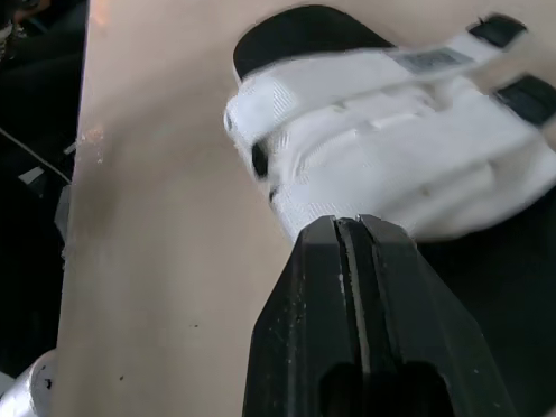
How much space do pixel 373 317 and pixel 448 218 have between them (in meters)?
0.085

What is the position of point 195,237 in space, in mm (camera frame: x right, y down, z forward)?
(-42, 14, 231)

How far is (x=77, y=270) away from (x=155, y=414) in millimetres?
107

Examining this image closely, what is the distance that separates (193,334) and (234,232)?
0.171ft

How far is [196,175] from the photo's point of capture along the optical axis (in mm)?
262

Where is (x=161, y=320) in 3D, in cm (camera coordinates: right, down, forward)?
(-5.2, 5.0, 20.8)

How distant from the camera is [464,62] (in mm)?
187

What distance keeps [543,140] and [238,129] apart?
112 mm

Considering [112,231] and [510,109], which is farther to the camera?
[112,231]

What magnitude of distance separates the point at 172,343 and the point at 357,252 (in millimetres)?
149

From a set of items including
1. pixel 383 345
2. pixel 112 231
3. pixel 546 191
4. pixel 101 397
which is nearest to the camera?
pixel 383 345

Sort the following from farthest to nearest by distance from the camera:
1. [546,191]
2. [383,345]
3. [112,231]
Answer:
[112,231] → [546,191] → [383,345]

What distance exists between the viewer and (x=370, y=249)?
0.229 ft

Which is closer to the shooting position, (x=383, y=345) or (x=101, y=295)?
(x=383, y=345)

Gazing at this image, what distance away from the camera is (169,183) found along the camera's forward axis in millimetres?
268

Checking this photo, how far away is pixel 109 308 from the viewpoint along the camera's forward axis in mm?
226

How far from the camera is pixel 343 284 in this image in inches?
2.57

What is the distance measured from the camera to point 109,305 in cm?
22.7

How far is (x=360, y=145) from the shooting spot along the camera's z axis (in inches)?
5.70

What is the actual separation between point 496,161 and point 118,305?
183 mm

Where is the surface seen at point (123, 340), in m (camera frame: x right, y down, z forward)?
(-0.070, 0.059, 0.210)

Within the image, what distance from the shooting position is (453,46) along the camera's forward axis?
196 mm

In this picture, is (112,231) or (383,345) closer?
(383,345)
